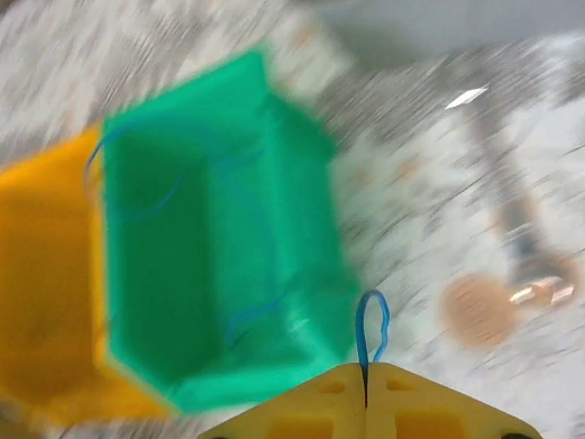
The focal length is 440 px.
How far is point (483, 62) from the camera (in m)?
0.253
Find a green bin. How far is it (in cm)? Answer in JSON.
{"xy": [232, 289], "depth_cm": 29.6}
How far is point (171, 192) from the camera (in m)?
0.286
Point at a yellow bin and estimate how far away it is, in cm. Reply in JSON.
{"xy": [55, 375], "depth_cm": 30.7}
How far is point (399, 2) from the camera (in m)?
0.205
